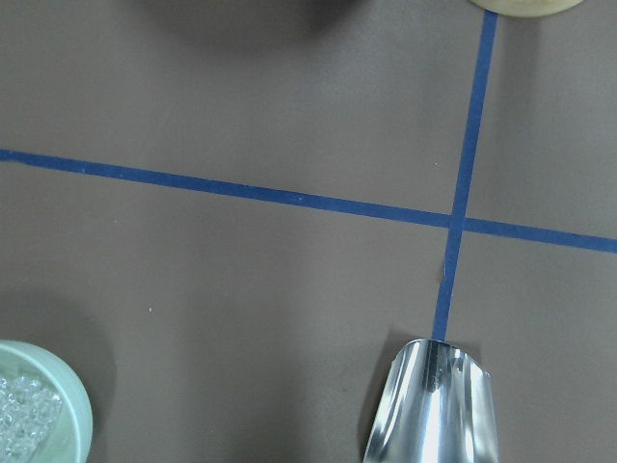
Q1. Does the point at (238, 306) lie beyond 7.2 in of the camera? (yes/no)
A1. Yes

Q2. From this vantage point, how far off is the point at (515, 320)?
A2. About 13.1 in

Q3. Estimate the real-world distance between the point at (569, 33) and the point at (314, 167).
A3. About 8.3 in

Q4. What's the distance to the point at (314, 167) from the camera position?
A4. About 13.3 in

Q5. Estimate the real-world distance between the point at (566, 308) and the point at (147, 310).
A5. About 12.5 in

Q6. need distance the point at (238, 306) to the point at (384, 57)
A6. About 8.6 in

